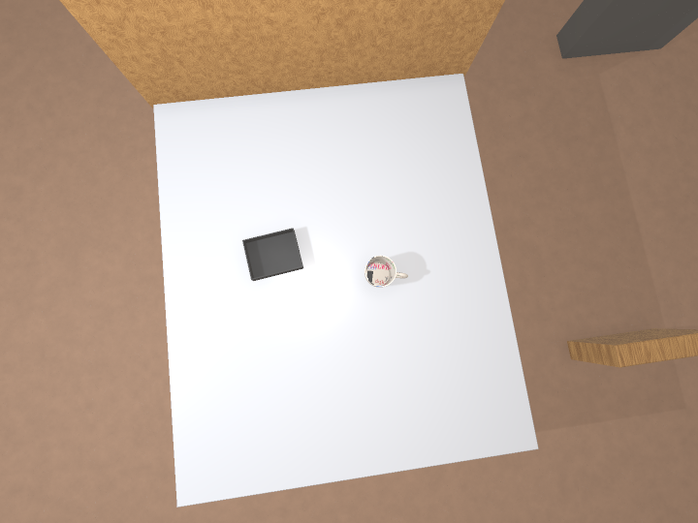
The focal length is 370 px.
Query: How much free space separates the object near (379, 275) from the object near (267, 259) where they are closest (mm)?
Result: 174
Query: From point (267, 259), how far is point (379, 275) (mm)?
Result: 329
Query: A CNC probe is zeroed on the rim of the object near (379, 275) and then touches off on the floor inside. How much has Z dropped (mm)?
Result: 73
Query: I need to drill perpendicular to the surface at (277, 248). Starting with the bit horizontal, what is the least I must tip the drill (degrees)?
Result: 90
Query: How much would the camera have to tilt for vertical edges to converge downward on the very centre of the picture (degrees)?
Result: 9
